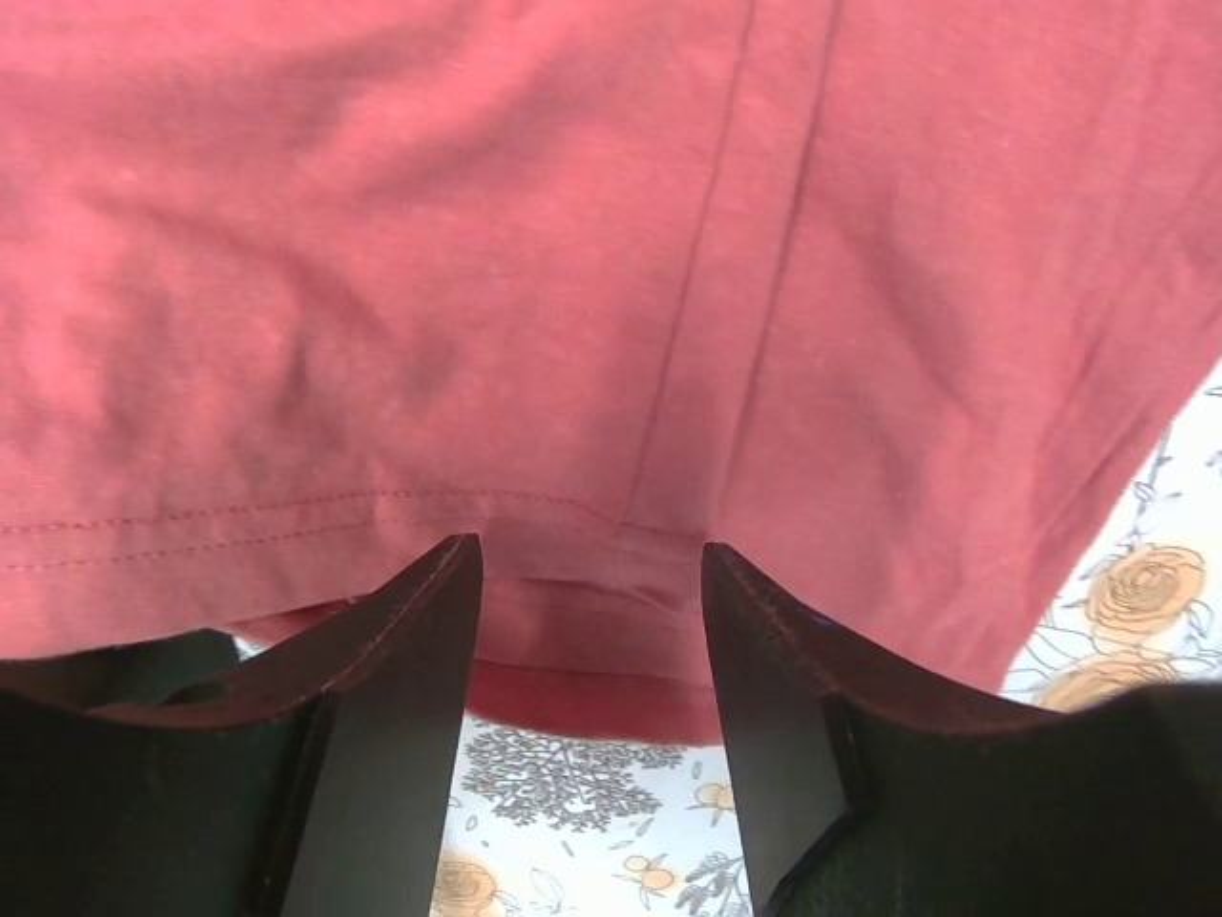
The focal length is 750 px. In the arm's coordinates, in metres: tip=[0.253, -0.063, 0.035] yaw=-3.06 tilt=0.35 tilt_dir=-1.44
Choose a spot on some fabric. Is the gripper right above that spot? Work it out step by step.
Fabric: pixel (833, 287)
Going straight down, the gripper lands at: (590, 526)
Gap right in the image: about 0.044 m
Gap up in the image: about 0.051 m
Image right, in the arm's axes = (cos(yaw), sin(yaw)) = (cos(-3.06), sin(-3.06)) = (-0.997, -0.082)
Image up, in the arm's axes = (-sin(yaw), cos(yaw)) = (0.082, -0.997)
Move = gap right * image right + gap up * image up = 0.044 * (-0.997, -0.082) + 0.051 * (0.082, -0.997) = (-0.040, -0.054) m
Target = tip + move = (0.253, -0.063) + (-0.040, -0.054) = (0.213, -0.117) m
Length of the move = sqrt((-0.040)^2 + (-0.054)^2) = 0.067 m
Lined up (within 0.02 m)? 0.067 >= 0.02, so no
